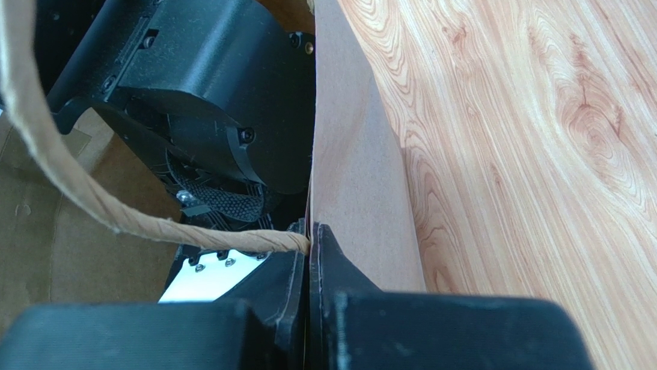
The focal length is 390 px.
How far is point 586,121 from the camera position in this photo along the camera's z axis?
0.414 metres

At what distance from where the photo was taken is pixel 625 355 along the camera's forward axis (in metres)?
0.343

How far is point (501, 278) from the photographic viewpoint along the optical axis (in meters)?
0.384

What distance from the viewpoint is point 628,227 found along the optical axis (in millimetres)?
374

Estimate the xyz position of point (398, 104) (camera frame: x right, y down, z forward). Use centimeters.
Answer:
(8.3, -9.5, 46.9)

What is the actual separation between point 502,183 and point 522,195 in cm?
2.2

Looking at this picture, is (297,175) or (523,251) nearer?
(297,175)

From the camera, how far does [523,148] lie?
0.420 metres

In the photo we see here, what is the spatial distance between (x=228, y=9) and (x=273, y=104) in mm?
31

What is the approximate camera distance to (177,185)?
19.6 centimetres

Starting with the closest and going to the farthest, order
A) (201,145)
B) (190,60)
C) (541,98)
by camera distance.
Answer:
(190,60) < (201,145) < (541,98)

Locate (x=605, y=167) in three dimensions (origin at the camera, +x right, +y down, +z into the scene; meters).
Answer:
(0.274, -0.017, 0.396)

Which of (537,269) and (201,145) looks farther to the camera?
(537,269)

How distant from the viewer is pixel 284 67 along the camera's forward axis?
0.122m

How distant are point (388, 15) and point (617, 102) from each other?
0.278 m

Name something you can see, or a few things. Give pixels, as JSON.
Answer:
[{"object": "twisted paper handle", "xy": [63, 172]}]

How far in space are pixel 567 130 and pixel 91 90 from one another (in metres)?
0.437

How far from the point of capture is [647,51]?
0.423 metres
